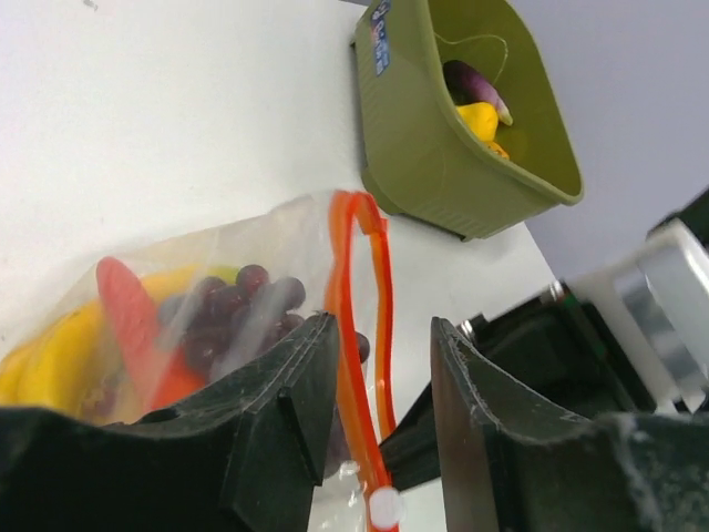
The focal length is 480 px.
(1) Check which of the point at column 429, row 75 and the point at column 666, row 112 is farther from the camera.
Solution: point at column 666, row 112
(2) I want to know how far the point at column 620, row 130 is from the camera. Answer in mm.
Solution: 736
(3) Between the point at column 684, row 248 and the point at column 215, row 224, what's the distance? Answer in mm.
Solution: 395
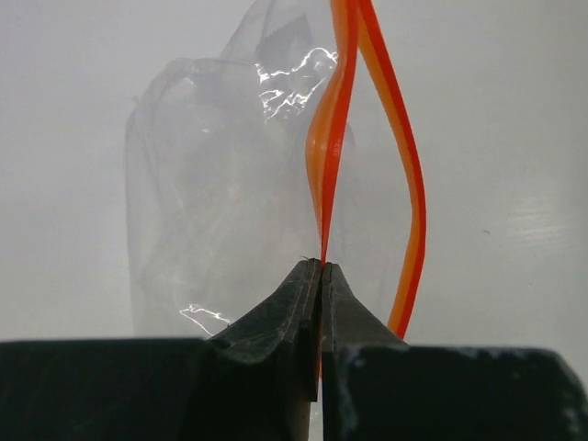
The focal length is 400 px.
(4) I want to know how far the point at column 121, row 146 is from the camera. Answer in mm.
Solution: 380
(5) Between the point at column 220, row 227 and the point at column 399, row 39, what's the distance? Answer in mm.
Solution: 252
